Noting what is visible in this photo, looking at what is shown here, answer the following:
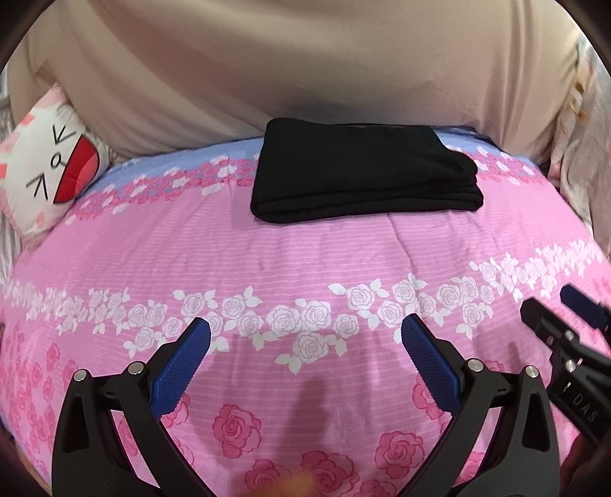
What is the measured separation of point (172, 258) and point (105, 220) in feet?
0.73

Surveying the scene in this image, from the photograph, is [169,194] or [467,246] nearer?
[467,246]

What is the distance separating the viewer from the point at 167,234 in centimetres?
25.1

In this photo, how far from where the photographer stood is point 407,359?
14.1 centimetres

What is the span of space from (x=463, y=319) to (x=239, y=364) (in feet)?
0.58

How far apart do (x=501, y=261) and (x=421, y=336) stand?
196 millimetres

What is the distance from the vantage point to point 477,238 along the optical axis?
0.21m

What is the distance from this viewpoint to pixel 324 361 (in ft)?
0.48

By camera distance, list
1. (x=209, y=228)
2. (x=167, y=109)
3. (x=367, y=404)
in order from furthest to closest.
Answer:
(x=167, y=109) → (x=209, y=228) → (x=367, y=404)

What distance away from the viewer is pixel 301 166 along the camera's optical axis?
0.809 feet

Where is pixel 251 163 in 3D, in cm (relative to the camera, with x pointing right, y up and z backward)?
(-8.9, 14.3, -36.6)

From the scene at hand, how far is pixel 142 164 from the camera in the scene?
1.446 feet

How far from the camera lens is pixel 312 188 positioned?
230mm

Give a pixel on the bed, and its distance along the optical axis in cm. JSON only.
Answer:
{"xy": [306, 260], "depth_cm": 21.1}

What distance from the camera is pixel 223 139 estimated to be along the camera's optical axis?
436 millimetres

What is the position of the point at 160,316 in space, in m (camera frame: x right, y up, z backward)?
(-0.126, -0.059, -0.173)

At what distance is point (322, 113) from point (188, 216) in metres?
0.30

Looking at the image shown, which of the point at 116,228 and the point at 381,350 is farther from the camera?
the point at 116,228
